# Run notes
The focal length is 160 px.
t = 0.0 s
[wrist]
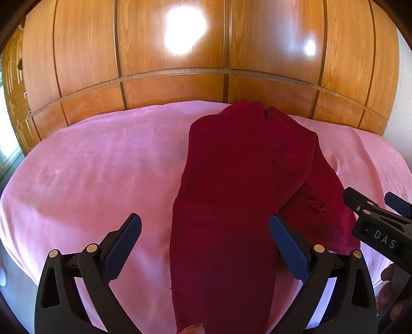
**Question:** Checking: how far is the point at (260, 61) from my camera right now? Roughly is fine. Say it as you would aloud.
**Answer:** eighteen inches

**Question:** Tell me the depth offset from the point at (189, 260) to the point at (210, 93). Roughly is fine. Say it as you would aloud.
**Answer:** sixteen inches

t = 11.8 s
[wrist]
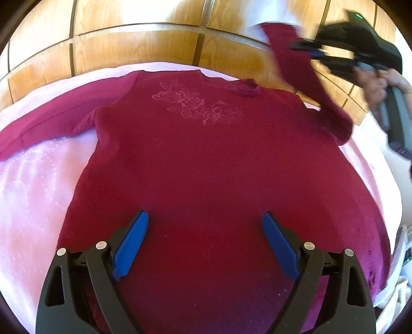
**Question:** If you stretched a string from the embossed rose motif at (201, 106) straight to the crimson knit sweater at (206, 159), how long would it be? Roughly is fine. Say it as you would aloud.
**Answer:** three inches

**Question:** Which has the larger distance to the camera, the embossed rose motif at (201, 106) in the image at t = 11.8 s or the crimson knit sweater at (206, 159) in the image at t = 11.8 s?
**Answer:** the embossed rose motif

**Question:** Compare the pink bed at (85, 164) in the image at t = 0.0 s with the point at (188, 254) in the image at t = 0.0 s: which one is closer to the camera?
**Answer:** the point at (188, 254) in the image at t = 0.0 s

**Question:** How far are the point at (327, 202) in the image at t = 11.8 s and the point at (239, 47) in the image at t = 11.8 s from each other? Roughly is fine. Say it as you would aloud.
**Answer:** eighteen inches

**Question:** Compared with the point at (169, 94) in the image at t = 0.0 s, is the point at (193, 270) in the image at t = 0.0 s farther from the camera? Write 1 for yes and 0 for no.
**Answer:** 0

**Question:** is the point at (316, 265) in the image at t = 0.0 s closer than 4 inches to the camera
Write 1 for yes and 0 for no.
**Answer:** 1

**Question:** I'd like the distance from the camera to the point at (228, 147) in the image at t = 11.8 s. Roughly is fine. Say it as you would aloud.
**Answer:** six inches

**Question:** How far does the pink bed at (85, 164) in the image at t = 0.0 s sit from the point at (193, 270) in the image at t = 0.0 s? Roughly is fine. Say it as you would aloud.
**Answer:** twelve inches

